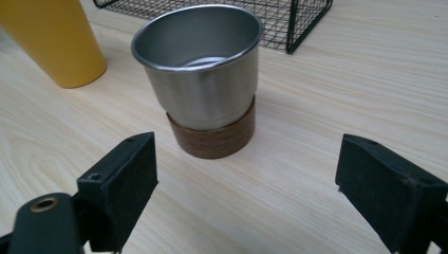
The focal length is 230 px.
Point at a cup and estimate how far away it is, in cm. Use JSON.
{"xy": [194, 46], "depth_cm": 18.0}
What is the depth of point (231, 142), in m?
0.17
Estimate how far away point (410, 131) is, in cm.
17.6
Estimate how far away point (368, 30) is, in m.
0.28
